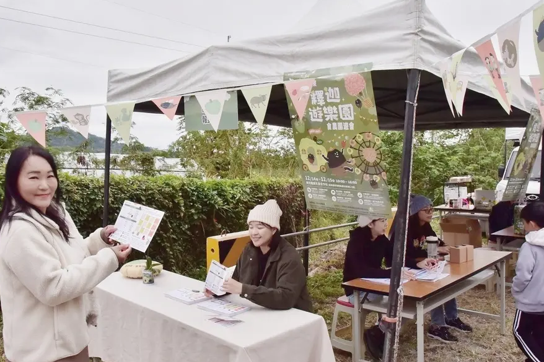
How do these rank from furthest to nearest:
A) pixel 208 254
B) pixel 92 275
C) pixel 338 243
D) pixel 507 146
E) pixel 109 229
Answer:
pixel 507 146
pixel 338 243
pixel 208 254
pixel 109 229
pixel 92 275

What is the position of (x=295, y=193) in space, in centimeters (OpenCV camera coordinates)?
(39, 22, 745)

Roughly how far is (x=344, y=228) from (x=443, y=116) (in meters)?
4.33

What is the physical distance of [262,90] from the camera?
8.91ft

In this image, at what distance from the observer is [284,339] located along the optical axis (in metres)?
2.29

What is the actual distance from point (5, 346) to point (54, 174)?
26.8 inches

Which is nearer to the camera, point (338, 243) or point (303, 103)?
point (303, 103)

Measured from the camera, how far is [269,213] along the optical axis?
283 centimetres

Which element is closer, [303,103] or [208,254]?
[303,103]

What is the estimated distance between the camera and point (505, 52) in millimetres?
1960

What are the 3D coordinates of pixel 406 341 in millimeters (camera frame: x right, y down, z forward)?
(1222, 1469, 4112)

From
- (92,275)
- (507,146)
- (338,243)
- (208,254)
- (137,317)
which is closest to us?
(92,275)

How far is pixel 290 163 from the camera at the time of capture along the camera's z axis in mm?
9859

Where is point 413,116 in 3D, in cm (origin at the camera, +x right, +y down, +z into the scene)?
(69, -31, 218)

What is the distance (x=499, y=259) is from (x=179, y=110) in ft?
10.6

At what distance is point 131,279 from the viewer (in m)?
3.32

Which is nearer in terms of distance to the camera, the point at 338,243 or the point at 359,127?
the point at 359,127

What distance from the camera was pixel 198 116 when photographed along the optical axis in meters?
3.09

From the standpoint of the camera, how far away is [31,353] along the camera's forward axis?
5.37ft

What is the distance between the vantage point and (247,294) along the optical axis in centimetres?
255

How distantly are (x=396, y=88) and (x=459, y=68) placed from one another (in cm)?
156

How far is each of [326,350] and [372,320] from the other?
7.64ft

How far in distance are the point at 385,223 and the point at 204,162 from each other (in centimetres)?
660
